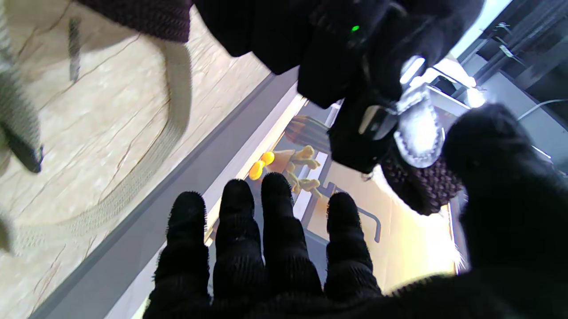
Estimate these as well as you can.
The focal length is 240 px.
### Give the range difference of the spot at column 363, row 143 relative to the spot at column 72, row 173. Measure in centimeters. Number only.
-14.9

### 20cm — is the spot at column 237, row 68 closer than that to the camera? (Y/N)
N

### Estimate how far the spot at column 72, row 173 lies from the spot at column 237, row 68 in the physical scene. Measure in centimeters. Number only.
36.9

